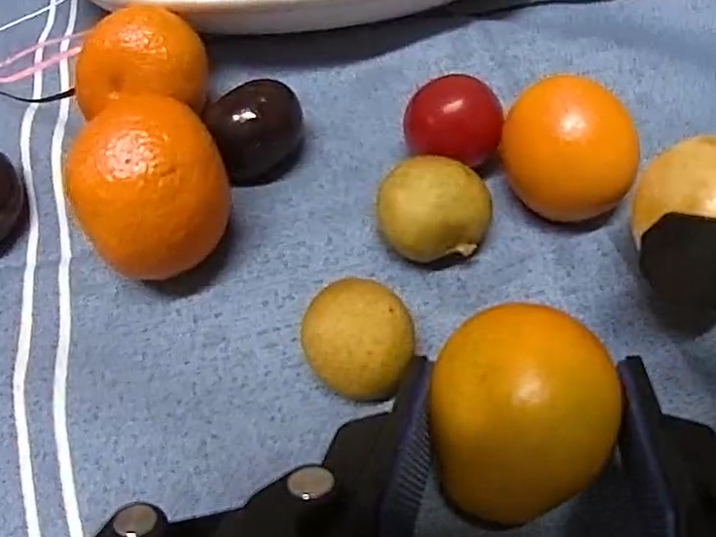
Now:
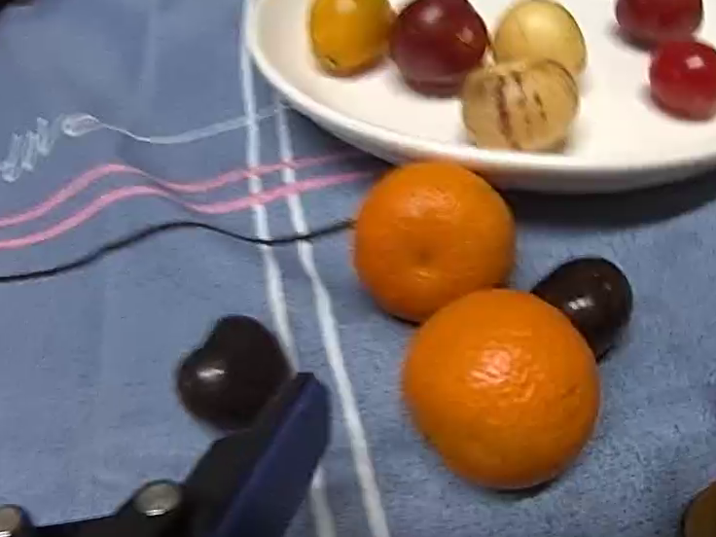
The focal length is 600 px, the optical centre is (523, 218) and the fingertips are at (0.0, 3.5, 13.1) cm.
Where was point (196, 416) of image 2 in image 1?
out of view
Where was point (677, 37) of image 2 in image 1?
out of view
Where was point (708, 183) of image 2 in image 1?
[429, 24]
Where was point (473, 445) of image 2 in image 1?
[96, 223]
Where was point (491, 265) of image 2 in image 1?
[169, 86]
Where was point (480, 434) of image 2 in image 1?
[98, 211]
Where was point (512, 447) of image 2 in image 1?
[122, 224]
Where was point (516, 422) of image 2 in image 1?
[120, 197]
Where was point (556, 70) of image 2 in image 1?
out of view
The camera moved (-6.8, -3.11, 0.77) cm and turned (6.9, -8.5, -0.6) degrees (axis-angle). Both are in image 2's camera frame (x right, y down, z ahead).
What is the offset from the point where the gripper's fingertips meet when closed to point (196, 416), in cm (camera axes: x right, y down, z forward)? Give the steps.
In image 1: out of view, so can't triangulate
Estimated depth: about 12.7 cm
Right of the camera: about -8.2 cm
Down from the camera: about 4.9 cm
Offset = (right, down, depth) - fingertips = (-8.2, 4.9, 12.7) - (0.0, 3.5, 13.1) = (-8.2, 1.4, -0.4) cm
Would the fingertips close on that exact spot? no
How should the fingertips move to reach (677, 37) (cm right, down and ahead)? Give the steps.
In image 1: out of view, so can't triangulate
Estimated depth: about 25.5 cm
Right of the camera: about 6.9 cm
Down from the camera: about -8.2 cm
Offset = (right, down, depth) - fingertips = (6.9, -8.2, 25.5) - (0.0, 3.5, 13.1) = (6.9, -11.7, 12.4) cm
Would the fingertips close on that exact spot? no
